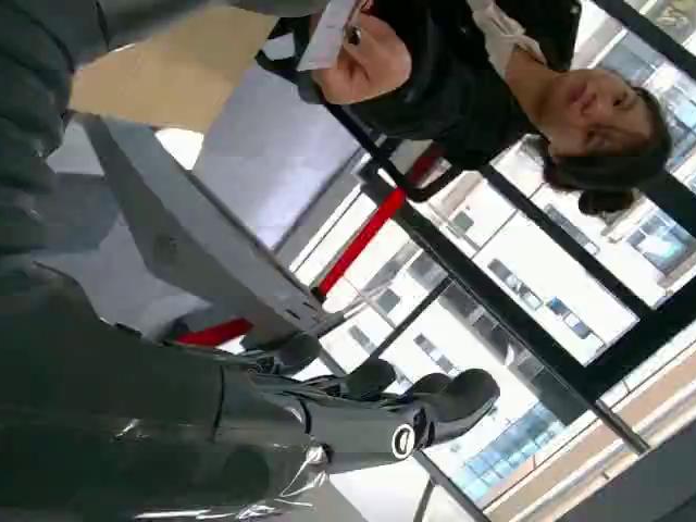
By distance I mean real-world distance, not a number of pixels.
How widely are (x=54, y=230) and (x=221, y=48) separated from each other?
1.50m

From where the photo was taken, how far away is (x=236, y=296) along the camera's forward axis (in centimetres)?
135.1

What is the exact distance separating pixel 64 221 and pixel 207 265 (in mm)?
807

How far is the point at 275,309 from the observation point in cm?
132.4

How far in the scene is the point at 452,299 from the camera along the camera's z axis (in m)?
3.78

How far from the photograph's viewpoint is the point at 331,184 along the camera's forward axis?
3.65 metres

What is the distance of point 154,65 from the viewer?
58.0 cm

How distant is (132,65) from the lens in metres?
0.56

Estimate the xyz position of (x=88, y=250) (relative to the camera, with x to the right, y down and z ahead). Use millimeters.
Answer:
(-1111, -44, 2062)

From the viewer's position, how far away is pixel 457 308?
12.402 ft

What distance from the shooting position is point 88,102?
54.6cm

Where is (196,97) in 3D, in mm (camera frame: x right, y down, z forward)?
(-213, -230, 672)

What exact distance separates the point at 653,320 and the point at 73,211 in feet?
11.00

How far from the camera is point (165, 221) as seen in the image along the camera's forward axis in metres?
1.41

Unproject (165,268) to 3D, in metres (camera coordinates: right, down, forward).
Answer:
(-0.543, 0.021, 1.432)
